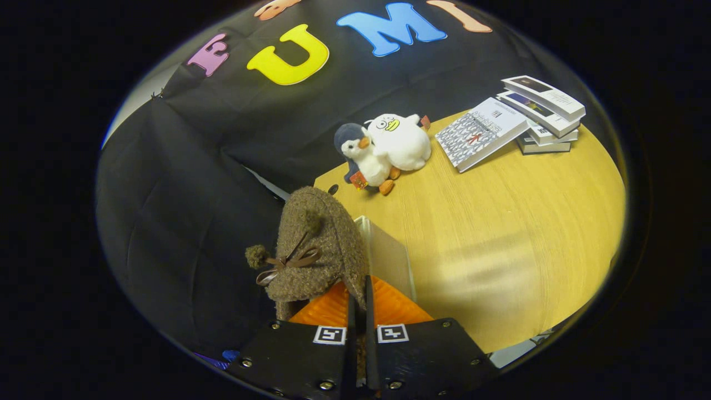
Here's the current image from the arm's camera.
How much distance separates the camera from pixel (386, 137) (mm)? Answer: 449
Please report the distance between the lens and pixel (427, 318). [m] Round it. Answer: 0.08
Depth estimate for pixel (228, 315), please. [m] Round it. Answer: 0.53
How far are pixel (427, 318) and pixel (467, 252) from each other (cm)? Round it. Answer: 31
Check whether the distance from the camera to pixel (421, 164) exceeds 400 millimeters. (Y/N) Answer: Y
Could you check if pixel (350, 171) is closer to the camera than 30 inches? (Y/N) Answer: Y
